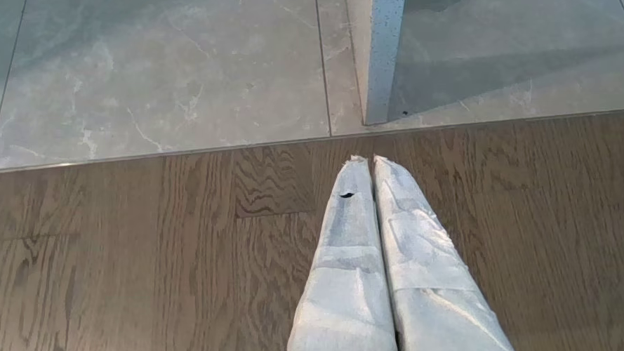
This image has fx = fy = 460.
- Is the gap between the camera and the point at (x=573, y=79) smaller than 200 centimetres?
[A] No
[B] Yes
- B
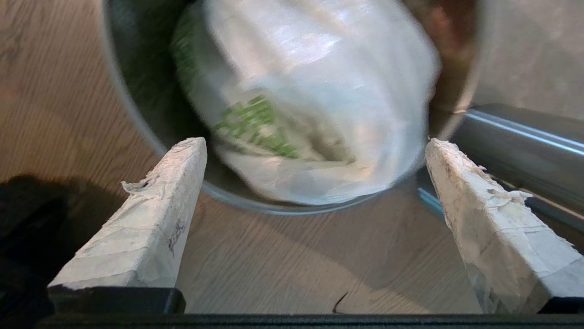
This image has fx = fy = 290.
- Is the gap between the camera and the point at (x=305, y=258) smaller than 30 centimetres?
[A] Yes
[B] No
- B
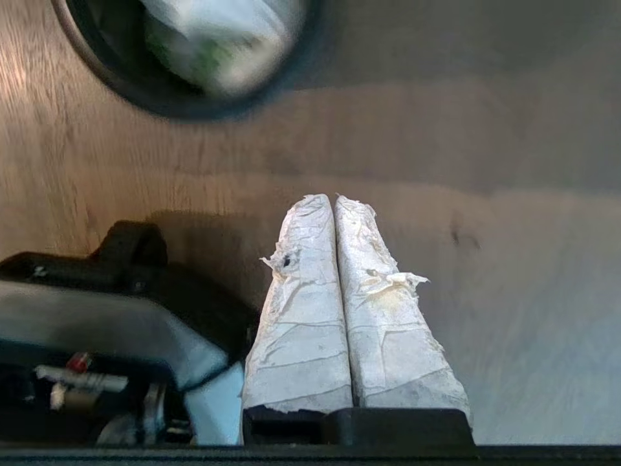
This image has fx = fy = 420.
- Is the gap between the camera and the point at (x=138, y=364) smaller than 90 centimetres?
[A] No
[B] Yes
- B
